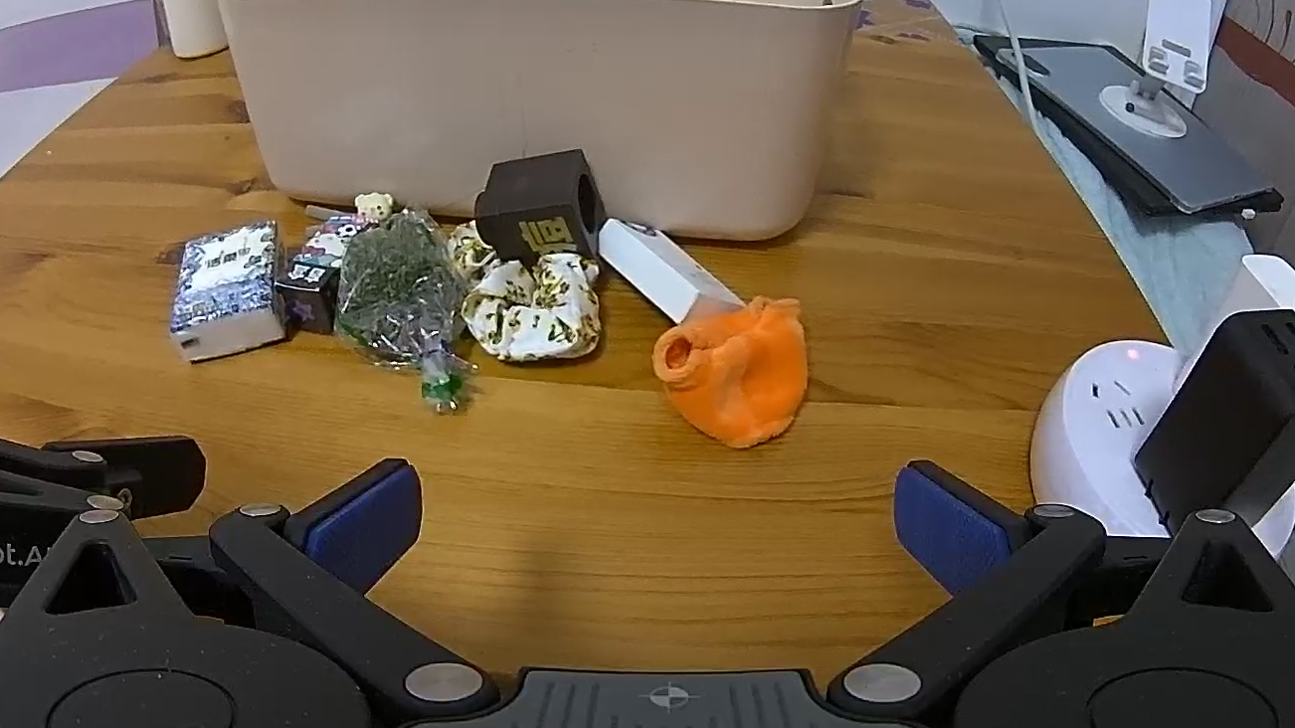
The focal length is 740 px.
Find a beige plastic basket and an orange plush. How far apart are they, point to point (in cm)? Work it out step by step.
Beige plastic basket: at (674, 43), depth: about 27.4 cm
Orange plush: at (730, 370), depth: about 25.6 cm
Gap in the image plane: about 12.4 cm
Depth gap = 27.4 - 25.6 = 1.8 cm
Total distance = sqrt(gap in the image plane^2 + depth gap^2) = sqrt(12.4^2 + 1.8^2) = 12.5 cm
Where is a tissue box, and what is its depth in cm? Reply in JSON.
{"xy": [227, 302], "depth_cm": 26.5}
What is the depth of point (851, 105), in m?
0.483
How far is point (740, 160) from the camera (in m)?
0.310
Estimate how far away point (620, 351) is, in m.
0.292
